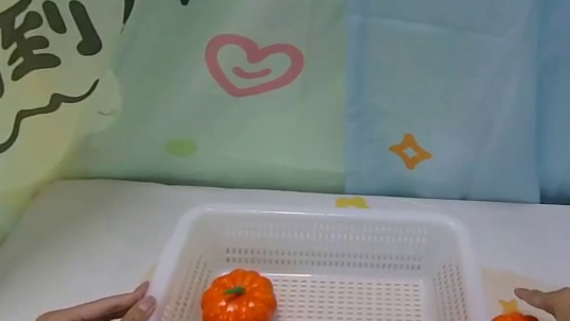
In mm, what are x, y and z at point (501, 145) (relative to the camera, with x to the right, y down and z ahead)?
(296, -21, 689)

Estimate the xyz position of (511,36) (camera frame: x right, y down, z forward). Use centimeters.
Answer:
(25.4, -15.4, 54.7)

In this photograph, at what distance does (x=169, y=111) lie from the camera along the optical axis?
77.4cm

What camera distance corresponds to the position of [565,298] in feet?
1.630

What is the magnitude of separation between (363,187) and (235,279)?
0.271 m

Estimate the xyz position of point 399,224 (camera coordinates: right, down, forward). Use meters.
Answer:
(0.143, 0.089, 0.656)

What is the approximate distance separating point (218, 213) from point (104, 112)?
0.816 feet

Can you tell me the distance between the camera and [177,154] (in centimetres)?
83.0

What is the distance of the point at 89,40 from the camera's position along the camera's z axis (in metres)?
0.614

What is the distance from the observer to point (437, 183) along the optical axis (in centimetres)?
78.6

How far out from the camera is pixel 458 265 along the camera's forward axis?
1.990 ft

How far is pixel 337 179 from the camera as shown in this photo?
821 mm

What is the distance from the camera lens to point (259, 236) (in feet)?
2.284

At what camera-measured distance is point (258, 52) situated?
667 mm

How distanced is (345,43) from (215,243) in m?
0.321
